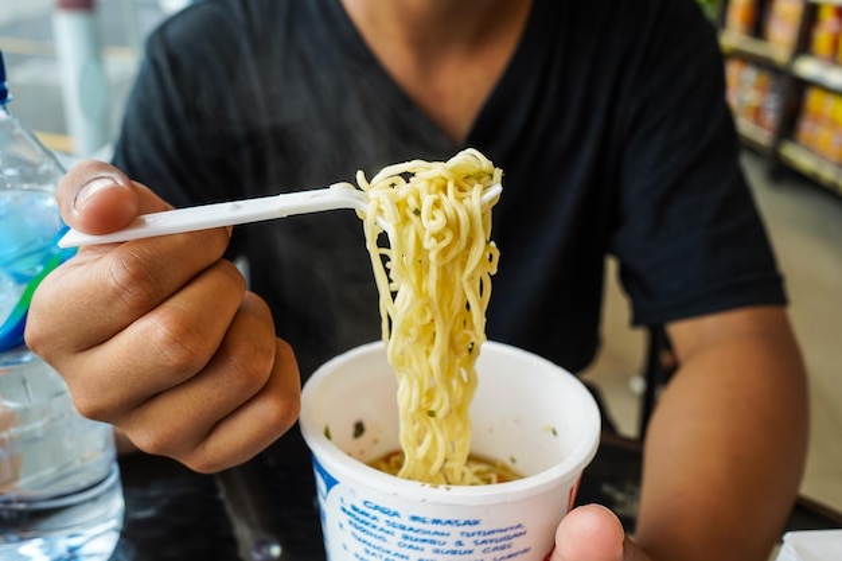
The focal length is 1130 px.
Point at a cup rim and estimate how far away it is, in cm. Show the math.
Pixel: (452, 491)
Edges: (304, 437), (595, 448)
Apparent span = sqrt((595 - 304)^2 + (448 - 437)^2) = 291 px
Real span: about 9.5 cm
Distance from the camera = focal length * real span / apparent span = 1130 * 9.5 / 291 = 36.9 cm
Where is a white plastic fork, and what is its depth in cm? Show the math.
Pixel: (240, 215)
Edges: (58, 244), (502, 187)
Apparent span = sqrt((502 - 58)^2 + (244 - 187)^2) = 448 px
Real span: about 14.5 cm
Distance from the camera = focal length * real span / apparent span = 1130 * 14.5 / 448 = 36.6 cm
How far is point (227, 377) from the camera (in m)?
0.381
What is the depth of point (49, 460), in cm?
48.0
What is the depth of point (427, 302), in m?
0.404
